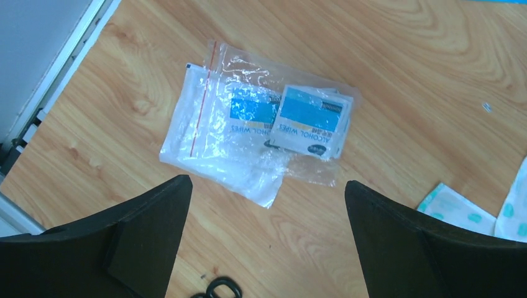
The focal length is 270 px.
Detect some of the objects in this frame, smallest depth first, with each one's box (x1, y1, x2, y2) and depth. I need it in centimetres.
- blue white alcohol wipe: [270, 85, 353, 160], 20.6 cm
- clear plastic zip bag: [190, 42, 361, 186], 20.7 cm
- blue white alcohol wipe: [227, 86, 281, 147], 20.8 cm
- white plastic packet: [417, 183, 496, 235], 22.8 cm
- white plastic packet: [159, 64, 288, 208], 23.3 cm

